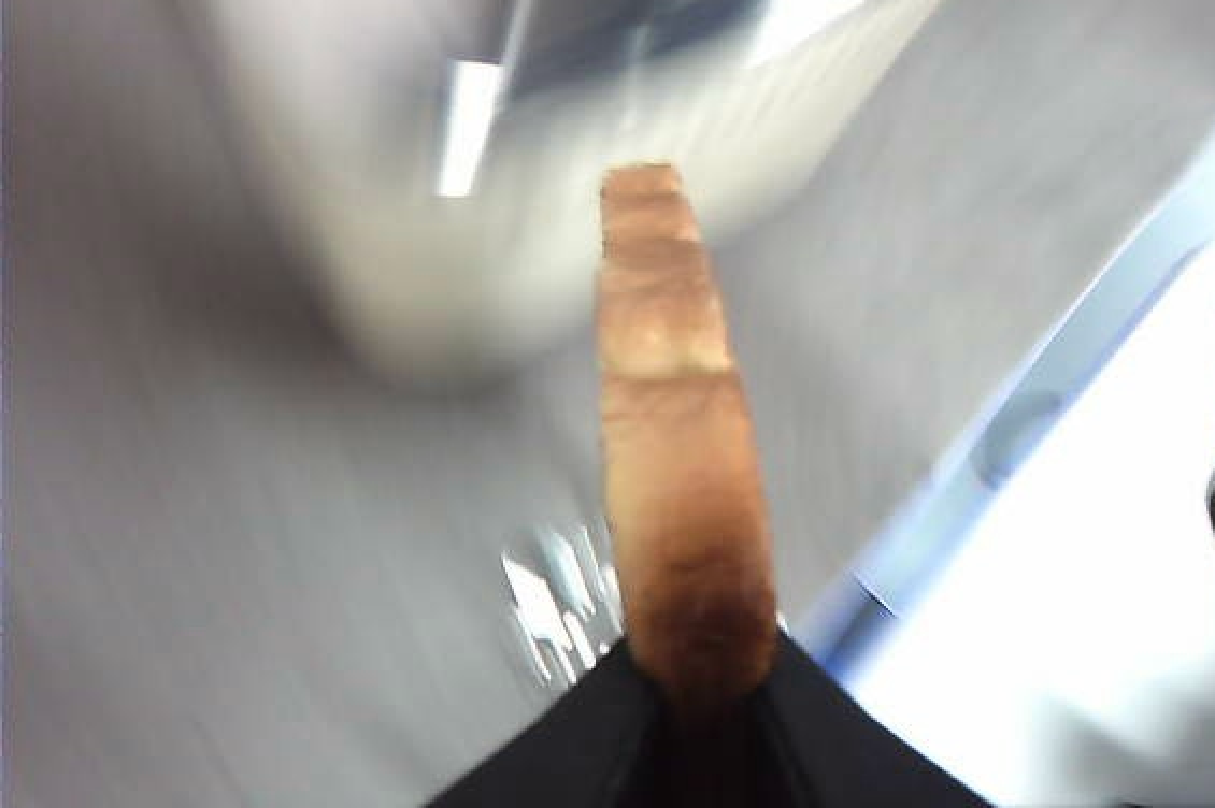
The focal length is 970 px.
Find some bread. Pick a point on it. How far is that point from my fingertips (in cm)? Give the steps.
Where the fingertips would meet: pixel (703, 628), depth: about 13.3 cm
Bread: pixel (684, 499), depth: about 9.8 cm
Forward = object depth - fingertip depth = 9.8 - 13.3 = -3.5 cm
Right of the fingertips: about -0.2 cm
Down from the fingertips: about -2.0 cm
Distance = sqrt(forward^2 + right^2 + down^2) = sqrt((-3.5)^2 + (-0.2)^2 + (-2.0)^2) = 4.0 cm
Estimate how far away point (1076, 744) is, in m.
0.458
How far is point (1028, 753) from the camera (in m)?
0.452
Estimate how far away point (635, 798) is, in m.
0.094
